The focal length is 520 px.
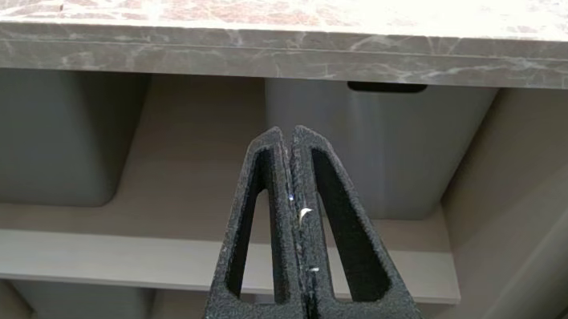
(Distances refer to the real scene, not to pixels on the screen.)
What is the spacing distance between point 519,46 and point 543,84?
0.128 feet

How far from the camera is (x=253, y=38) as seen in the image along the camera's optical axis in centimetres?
30.6

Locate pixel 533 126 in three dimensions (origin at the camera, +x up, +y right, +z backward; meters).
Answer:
(0.030, 0.226, -0.492)

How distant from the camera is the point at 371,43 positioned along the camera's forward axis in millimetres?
309

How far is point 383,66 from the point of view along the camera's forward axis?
0.321m

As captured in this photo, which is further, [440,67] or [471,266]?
[471,266]

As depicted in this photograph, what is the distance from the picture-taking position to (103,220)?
0.698m

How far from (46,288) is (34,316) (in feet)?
0.525

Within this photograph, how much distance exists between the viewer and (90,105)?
57.8 cm

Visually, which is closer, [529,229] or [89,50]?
[89,50]

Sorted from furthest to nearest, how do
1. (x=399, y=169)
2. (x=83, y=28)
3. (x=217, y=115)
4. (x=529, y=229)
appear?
(x=217, y=115)
(x=399, y=169)
(x=529, y=229)
(x=83, y=28)

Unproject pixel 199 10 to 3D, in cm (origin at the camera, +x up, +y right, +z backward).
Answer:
(9.0, -5.2, -30.9)

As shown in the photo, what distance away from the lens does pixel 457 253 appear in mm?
675

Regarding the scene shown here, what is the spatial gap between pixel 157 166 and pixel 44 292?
35.0cm

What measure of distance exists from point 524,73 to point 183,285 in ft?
1.552

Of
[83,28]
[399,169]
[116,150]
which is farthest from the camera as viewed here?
[116,150]

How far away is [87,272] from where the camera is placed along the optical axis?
0.646 m

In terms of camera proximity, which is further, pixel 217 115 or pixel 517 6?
pixel 217 115

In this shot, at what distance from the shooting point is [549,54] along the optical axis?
318mm

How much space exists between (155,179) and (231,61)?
47.1 centimetres

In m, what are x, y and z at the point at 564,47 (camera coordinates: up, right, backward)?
(0.065, 0.162, -0.314)

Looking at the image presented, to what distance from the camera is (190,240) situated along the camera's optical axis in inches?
27.11

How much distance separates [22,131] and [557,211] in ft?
1.811
